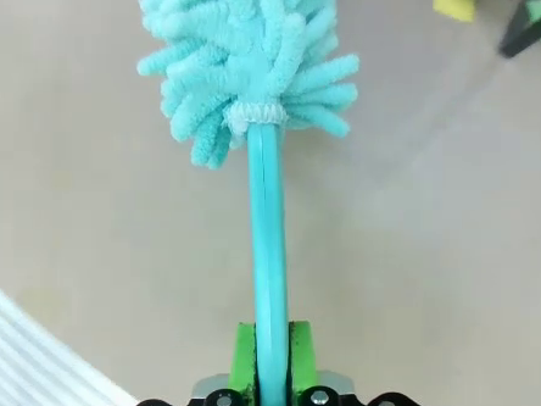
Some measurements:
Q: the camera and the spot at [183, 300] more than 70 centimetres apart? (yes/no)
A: No
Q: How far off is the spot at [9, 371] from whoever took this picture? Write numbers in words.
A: Fifty centimetres
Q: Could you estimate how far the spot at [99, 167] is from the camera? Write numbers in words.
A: Thirty-two centimetres
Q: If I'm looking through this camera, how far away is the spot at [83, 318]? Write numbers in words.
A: Thirty-three centimetres
